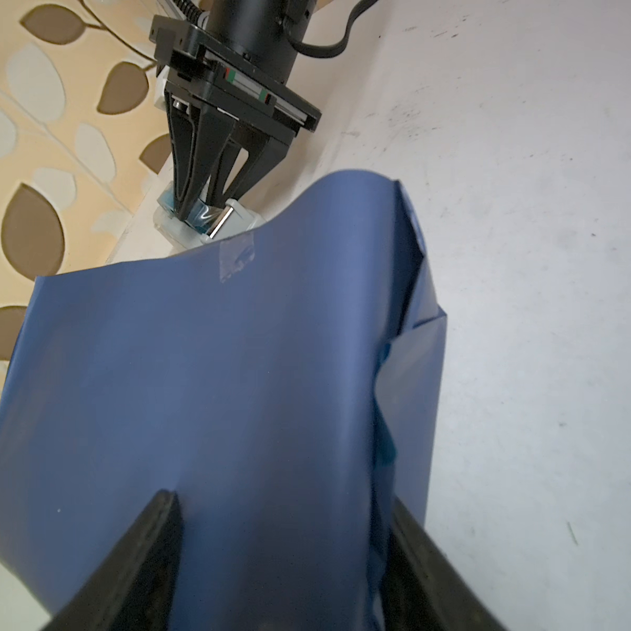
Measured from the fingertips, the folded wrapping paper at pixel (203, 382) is 45 mm away.
